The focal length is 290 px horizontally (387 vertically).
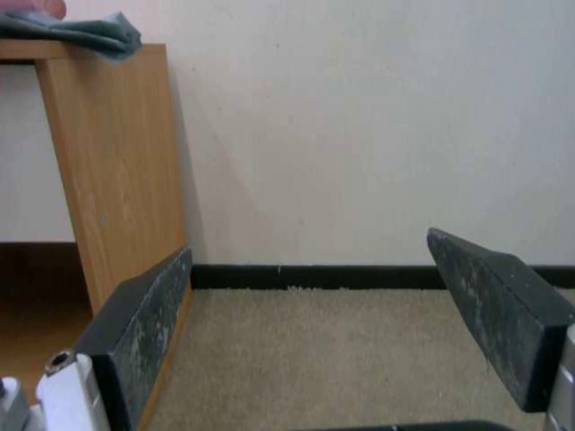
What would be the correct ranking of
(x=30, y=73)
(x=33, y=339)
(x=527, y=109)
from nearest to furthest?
(x=30, y=73) < (x=33, y=339) < (x=527, y=109)

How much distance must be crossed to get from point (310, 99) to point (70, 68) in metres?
0.423

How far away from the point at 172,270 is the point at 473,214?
0.779 metres

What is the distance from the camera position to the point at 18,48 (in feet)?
0.874

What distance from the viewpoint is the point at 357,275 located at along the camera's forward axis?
0.770 meters

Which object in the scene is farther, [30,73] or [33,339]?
[33,339]

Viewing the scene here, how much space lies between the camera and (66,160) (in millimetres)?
314

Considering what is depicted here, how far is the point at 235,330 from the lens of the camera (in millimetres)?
670

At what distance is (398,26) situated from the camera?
578 millimetres

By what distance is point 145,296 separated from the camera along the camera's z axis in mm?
90

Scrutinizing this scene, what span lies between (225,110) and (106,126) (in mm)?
282

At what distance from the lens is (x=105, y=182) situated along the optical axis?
377mm

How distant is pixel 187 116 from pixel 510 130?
70.7 cm

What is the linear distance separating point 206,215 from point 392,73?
477 mm

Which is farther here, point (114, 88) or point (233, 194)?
point (233, 194)

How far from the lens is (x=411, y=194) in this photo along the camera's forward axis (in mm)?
697

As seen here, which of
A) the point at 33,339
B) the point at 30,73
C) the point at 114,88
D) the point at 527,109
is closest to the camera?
the point at 30,73

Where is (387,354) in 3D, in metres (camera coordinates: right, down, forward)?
(0.210, 0.223, 0.630)

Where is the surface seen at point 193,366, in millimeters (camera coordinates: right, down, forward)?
(-194, 227, 593)

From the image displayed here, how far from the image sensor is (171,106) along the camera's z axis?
23.17 inches

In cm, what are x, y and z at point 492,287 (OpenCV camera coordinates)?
(6.2, 1.6, 8.9)

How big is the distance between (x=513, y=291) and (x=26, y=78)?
15.53 inches

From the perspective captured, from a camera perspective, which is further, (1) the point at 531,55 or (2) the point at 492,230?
(2) the point at 492,230
